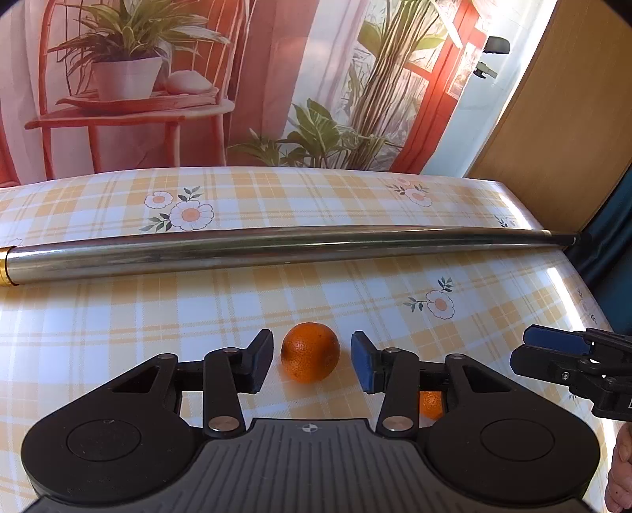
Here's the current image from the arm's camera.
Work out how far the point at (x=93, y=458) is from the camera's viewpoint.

3.9 centimeters

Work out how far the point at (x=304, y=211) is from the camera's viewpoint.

27.4 centimeters

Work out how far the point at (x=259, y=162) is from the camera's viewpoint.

62.0 centimeters

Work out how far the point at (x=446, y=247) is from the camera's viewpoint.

27.0 centimeters

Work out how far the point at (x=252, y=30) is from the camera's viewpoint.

38.4 centimeters

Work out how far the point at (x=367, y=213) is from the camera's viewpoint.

29.7 centimeters

